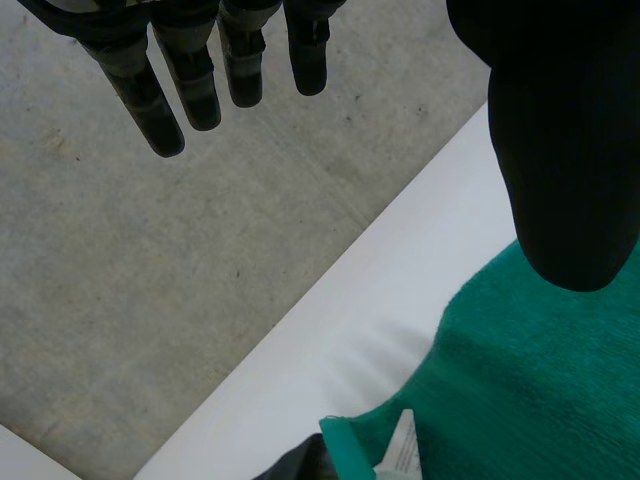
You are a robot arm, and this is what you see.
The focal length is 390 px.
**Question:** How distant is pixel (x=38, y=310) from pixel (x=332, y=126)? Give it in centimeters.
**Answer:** 51.0 centimetres.

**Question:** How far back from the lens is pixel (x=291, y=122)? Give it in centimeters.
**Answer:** 62.5 centimetres.

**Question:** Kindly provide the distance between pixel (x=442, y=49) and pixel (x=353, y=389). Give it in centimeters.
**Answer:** 62.2 centimetres.

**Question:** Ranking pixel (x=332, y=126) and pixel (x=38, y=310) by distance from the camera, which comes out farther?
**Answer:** Pixel (x=332, y=126).

